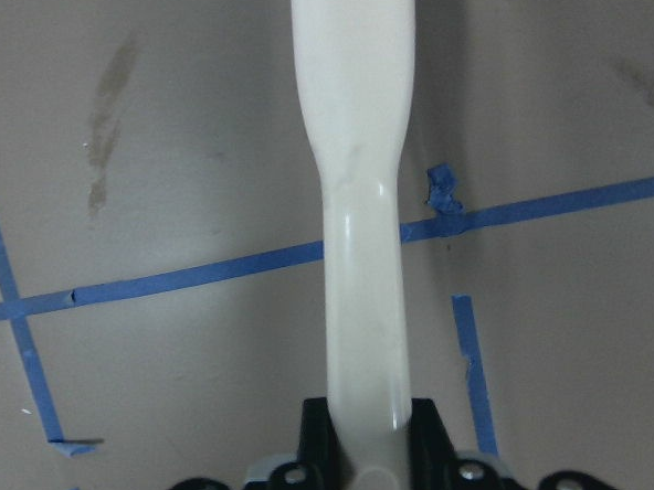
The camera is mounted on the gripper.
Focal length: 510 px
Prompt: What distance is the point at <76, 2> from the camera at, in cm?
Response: 26 cm

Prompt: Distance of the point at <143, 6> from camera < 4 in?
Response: no

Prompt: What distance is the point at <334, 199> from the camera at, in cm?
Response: 15 cm

